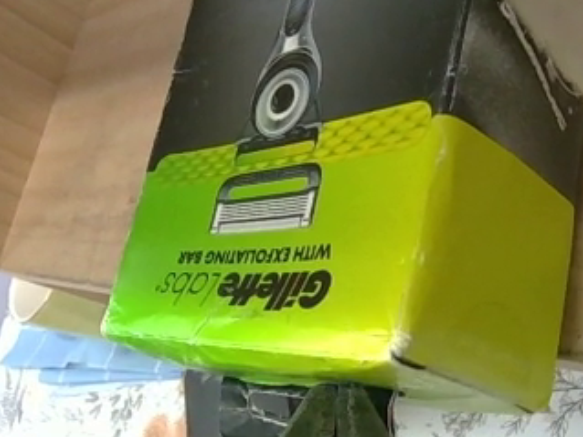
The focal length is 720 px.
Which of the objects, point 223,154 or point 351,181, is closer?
point 351,181

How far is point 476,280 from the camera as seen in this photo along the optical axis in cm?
12.9

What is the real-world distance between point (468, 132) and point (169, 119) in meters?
0.094

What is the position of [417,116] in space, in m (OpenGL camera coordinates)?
(0.023, 0.018, -0.132)

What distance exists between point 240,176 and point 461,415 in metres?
0.286

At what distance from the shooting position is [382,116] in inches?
5.47

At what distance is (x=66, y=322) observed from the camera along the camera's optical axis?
23.39 inches

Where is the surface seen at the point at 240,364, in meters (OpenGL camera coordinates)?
(-0.011, -0.032, -0.156)

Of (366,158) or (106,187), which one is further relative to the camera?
(106,187)

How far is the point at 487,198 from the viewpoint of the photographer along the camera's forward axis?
132mm

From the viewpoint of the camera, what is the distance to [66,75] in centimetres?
41.1

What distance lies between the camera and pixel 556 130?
14.9 cm

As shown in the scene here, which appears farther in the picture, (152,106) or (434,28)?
(152,106)

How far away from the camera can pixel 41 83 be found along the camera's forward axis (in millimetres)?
406

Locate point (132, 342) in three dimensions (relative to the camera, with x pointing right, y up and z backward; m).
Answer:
(-0.039, -0.031, -0.179)

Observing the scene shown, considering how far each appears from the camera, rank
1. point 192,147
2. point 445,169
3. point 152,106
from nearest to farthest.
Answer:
1. point 445,169
2. point 192,147
3. point 152,106

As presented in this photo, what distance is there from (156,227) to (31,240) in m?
0.210

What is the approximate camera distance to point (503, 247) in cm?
13.5

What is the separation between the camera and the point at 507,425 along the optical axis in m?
0.378

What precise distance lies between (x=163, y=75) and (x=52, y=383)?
0.516 meters

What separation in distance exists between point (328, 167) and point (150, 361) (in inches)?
20.41

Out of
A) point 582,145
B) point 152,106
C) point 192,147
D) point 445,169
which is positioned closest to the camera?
point 445,169
